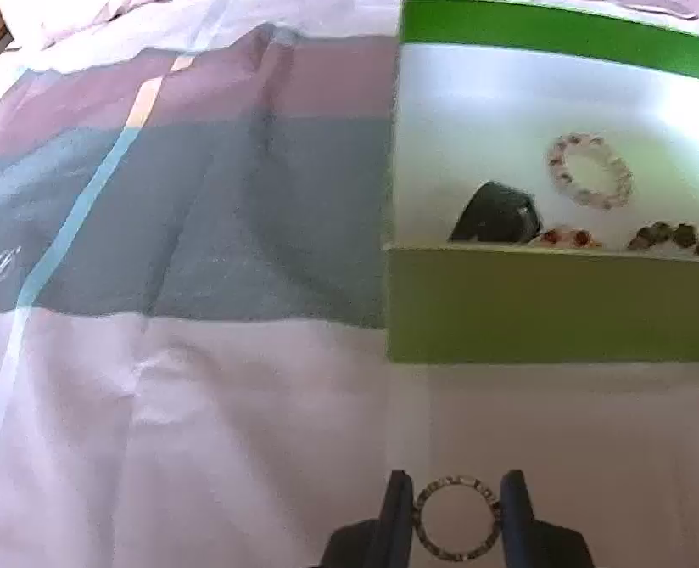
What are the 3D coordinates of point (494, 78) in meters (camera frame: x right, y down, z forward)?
(0.087, -0.135, 0.311)

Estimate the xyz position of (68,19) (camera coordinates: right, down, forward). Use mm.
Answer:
(-317, -291, 454)

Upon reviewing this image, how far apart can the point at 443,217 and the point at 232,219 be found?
109 millimetres

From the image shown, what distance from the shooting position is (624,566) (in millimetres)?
149

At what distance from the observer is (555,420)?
188 millimetres

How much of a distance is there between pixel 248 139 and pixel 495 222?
0.609 feet

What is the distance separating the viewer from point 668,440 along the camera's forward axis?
17.6 centimetres

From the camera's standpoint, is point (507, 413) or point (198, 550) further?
point (507, 413)

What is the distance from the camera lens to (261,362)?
0.216 metres

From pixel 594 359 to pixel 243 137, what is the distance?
0.782 feet

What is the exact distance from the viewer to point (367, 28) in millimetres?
403

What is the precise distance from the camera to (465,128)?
0.992 ft

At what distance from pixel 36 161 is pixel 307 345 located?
0.276 meters

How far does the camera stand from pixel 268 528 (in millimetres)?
174

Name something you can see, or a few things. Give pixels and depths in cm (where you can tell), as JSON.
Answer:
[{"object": "thin dark beaded ring bracelet", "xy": [457, 518]}, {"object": "pale bead bracelet", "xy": [588, 171]}, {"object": "green box", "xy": [623, 322], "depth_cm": 17.6}, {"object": "black band", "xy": [496, 216]}]

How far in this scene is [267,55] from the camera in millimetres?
379

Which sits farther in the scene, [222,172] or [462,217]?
[222,172]

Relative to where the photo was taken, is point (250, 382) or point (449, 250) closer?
point (449, 250)
